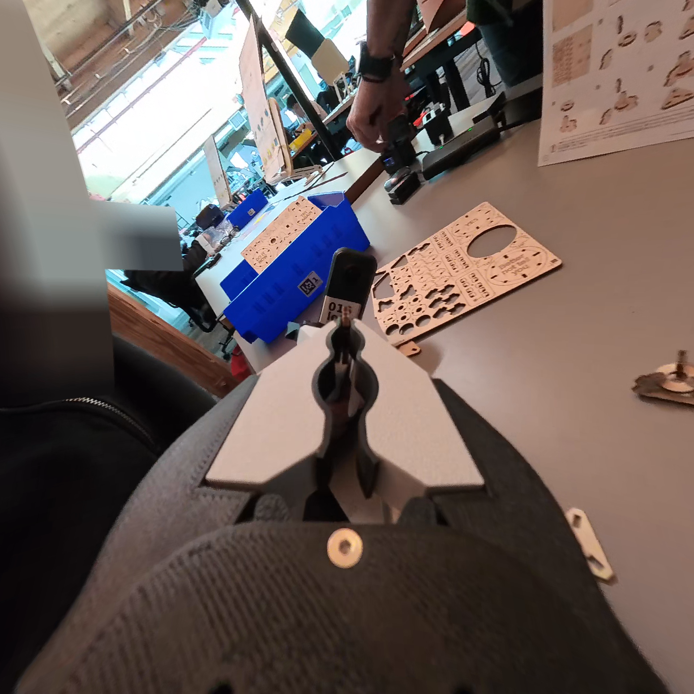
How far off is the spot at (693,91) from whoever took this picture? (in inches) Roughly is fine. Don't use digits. ten inches
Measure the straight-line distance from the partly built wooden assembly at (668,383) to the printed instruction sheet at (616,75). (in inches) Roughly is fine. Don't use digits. twelve inches
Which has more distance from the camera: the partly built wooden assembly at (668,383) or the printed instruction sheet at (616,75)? the printed instruction sheet
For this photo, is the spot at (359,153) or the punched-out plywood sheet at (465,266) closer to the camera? the punched-out plywood sheet at (465,266)
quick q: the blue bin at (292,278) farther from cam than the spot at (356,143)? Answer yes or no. no
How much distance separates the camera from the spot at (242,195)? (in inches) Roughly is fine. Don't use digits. one hundred eighty-four inches
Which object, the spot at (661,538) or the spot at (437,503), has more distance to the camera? the spot at (661,538)
